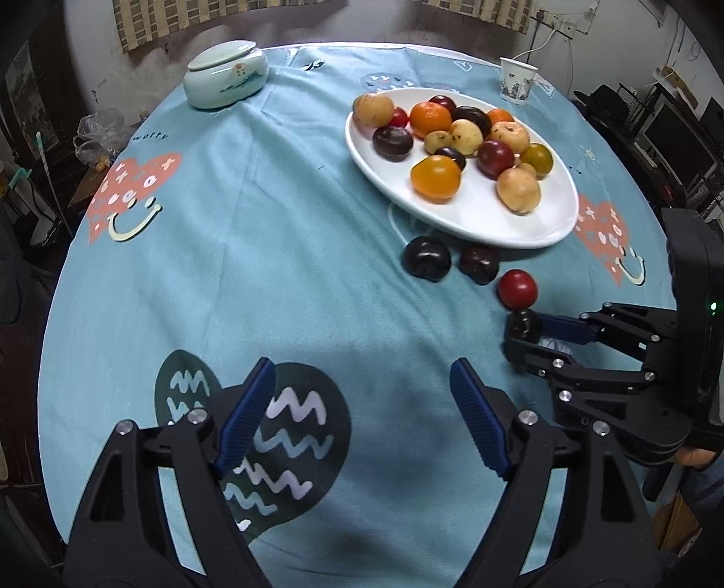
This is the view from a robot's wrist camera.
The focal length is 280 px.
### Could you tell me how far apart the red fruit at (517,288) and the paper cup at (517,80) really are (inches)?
roughly 16.5 inches

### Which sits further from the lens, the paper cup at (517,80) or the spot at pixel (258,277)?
the paper cup at (517,80)

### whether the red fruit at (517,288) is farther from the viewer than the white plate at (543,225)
nope

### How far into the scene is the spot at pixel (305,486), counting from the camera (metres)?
That's 0.132 metres.

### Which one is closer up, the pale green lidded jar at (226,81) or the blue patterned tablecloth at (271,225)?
I'd say the blue patterned tablecloth.

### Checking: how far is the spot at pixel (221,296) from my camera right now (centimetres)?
It's 18.4 centimetres away.

